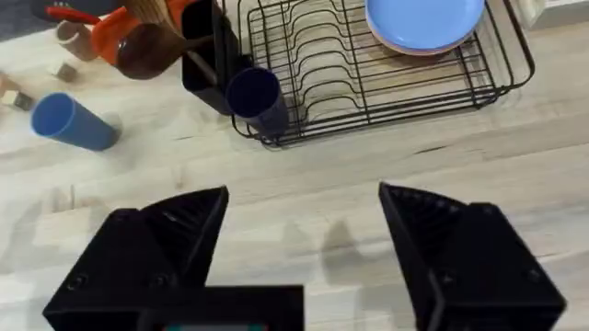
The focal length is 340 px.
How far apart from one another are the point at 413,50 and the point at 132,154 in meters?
0.500

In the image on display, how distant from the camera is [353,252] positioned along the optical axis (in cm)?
48.8

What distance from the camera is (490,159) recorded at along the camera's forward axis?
1.612ft

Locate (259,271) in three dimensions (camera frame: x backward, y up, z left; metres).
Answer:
(-0.503, -0.166, 0.059)

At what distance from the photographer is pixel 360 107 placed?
1.796 ft

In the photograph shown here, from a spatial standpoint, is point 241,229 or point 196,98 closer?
point 241,229

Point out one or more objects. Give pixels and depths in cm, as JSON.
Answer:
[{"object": "blue cup", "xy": [75, 121], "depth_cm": 52.3}, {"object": "navy cup", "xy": [258, 99], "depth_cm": 50.8}, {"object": "rack", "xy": [369, 83], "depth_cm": 55.4}]

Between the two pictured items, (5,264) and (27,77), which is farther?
(27,77)

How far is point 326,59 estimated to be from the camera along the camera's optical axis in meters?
0.582

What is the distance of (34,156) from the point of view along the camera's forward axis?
0.633 metres

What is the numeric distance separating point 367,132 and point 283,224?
196mm

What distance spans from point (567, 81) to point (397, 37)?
259mm

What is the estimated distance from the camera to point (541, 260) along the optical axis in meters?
0.445

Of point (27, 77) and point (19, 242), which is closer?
point (19, 242)

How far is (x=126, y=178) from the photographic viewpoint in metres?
0.585

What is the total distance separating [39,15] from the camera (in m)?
0.740

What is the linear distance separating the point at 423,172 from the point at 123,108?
54.1 centimetres

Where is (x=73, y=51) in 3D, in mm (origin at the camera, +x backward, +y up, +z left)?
(-646, 211, 433)
